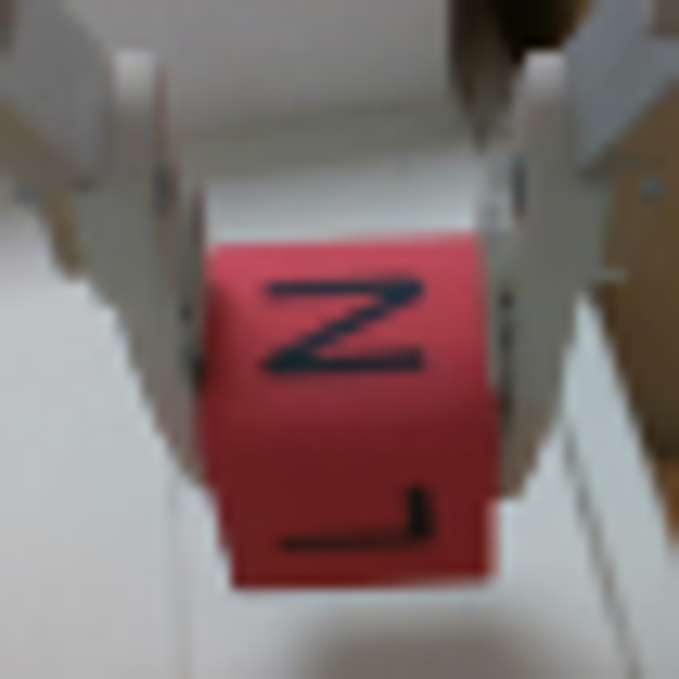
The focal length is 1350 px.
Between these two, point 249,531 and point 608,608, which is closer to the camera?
point 249,531

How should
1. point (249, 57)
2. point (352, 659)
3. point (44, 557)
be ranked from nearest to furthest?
point (352, 659) < point (44, 557) < point (249, 57)

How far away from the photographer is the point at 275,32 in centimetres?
31.5

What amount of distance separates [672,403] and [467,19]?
12.4 centimetres

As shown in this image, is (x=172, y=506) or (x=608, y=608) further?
(x=172, y=506)

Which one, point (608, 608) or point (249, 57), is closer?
point (608, 608)

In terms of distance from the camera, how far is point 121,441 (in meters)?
0.265

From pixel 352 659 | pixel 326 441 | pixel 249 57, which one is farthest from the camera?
pixel 249 57

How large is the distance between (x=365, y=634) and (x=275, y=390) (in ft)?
0.193

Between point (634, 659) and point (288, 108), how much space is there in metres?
0.165

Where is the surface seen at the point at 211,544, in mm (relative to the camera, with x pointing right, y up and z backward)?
(-23, -38, -246)

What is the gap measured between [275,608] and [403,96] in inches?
5.73

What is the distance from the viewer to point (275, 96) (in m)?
0.326

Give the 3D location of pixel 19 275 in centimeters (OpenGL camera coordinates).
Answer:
(-7.0, 1.4, -30.2)

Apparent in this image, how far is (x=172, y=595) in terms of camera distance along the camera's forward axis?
0.238 m

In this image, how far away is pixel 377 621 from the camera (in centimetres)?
23.0

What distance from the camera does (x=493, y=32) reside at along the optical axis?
34.9 cm

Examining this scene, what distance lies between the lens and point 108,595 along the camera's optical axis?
0.787 feet

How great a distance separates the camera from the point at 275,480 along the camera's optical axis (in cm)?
19.8

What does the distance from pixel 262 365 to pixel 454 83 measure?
0.533 feet

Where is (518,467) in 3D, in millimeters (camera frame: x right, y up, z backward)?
(28, -20, -212)

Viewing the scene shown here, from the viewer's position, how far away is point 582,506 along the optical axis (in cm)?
24.6

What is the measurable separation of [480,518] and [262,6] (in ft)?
0.495
